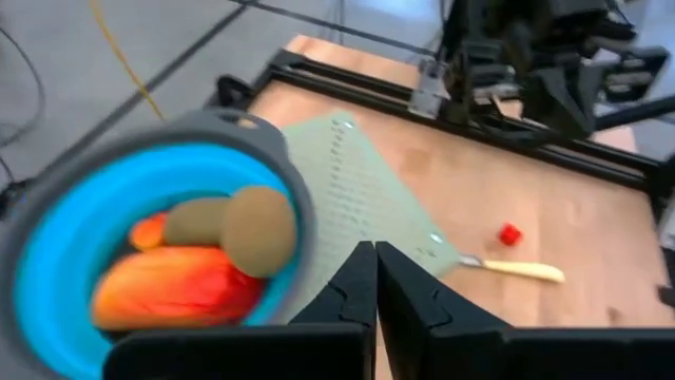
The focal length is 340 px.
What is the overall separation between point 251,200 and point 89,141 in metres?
1.892

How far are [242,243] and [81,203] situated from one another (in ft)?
0.448

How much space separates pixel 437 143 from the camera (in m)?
0.627

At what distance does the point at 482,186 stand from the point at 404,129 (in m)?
0.175

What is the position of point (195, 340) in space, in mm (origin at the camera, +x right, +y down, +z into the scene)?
(-15, 15, 36)

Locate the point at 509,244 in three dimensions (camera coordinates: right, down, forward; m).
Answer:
(0.251, 0.075, 0.503)

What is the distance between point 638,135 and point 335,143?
66.7cm

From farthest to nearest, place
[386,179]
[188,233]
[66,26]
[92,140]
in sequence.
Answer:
[66,26] > [92,140] > [386,179] > [188,233]

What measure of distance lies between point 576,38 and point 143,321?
1.507 feet

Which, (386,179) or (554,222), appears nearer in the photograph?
(386,179)

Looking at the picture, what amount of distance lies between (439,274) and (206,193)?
22.2 centimetres

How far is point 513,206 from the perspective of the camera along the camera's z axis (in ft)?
1.815

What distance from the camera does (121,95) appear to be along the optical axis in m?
1.892

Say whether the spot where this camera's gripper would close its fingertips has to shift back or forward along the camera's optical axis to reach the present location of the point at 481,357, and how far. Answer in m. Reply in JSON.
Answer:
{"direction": "back", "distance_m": 0.069}

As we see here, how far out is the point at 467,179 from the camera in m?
0.578

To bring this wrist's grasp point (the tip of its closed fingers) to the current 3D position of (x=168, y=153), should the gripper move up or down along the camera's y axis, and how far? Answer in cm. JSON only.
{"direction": "up", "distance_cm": 5.2}

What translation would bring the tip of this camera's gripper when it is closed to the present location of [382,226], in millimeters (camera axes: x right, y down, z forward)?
(31, 13, 223)

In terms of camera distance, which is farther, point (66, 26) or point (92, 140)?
point (66, 26)

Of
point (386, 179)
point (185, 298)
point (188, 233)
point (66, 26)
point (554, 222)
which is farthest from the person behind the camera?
point (66, 26)

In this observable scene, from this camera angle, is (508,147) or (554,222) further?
(508,147)

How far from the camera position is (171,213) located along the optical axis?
0.271 m

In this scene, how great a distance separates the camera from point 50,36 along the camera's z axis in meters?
2.156

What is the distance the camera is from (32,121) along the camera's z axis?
5.658 feet

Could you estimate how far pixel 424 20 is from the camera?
2.643m

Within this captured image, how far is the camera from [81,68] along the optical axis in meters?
2.003

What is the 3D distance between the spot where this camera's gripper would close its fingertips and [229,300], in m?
0.160

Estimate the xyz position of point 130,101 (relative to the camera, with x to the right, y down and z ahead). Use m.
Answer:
(-1.159, -0.505, 1.869)
